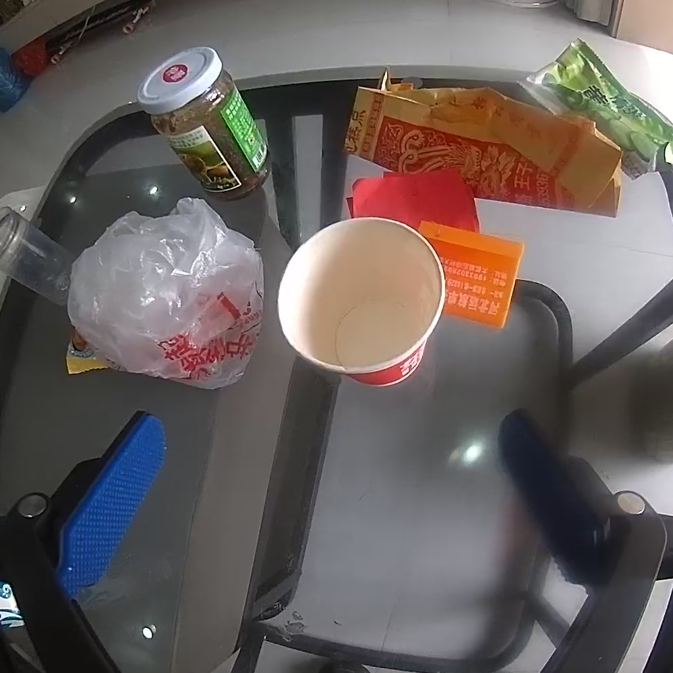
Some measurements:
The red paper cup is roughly 7 cm across.
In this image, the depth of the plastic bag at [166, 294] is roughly 20 cm.
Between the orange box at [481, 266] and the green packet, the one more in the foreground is the orange box.
